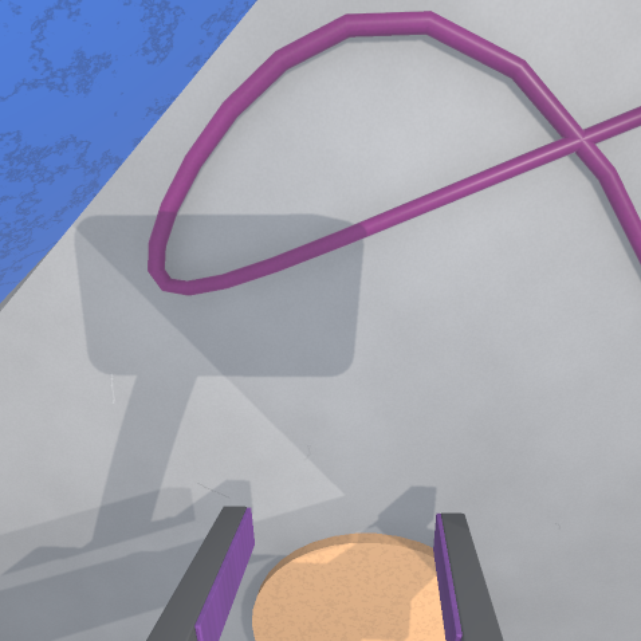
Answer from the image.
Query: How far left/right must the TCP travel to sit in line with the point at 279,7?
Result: 0.5 in to the left.
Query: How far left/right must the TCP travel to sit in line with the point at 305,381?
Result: 0.5 in to the left.
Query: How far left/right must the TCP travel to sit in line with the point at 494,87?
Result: 1.5 in to the right.
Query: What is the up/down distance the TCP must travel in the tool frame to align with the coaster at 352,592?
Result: 1.9 in down.
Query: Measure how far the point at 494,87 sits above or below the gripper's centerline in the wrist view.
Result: 4.8 in up.
